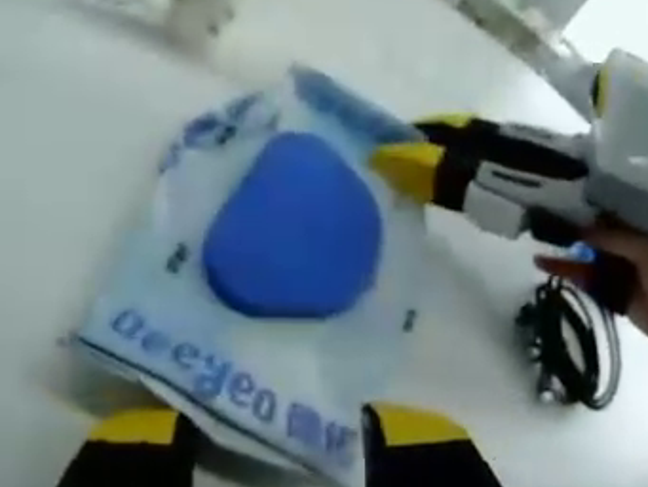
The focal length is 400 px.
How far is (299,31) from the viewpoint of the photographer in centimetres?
31.1

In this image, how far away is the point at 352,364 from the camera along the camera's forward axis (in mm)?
158

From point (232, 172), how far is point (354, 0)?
396 mm

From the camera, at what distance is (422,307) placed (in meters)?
0.20

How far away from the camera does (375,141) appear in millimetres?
234

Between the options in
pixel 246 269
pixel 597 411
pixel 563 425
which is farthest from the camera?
pixel 597 411

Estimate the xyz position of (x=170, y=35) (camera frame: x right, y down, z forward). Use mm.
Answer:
(-97, -136, 224)

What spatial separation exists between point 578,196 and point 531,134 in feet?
0.18

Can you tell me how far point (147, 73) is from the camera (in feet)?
0.64

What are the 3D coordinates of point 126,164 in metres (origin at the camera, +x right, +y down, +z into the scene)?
(-0.085, -0.034, 0.157)

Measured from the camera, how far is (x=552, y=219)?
179 mm

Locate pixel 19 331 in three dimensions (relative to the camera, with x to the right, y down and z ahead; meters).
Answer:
(-0.097, 0.030, 0.101)

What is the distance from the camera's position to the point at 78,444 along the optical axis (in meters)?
0.10

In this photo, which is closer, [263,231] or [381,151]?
[263,231]

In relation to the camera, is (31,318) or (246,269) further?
(246,269)

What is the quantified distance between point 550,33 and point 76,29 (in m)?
3.45

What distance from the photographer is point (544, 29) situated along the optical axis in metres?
2.52

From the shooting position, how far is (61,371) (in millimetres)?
103

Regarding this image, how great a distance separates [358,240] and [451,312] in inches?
2.74

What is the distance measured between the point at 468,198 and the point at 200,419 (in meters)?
0.16

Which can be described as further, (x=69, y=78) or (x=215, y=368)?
(x=69, y=78)

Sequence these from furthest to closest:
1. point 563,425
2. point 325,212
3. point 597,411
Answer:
point 597,411
point 563,425
point 325,212

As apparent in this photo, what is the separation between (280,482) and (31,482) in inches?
3.21
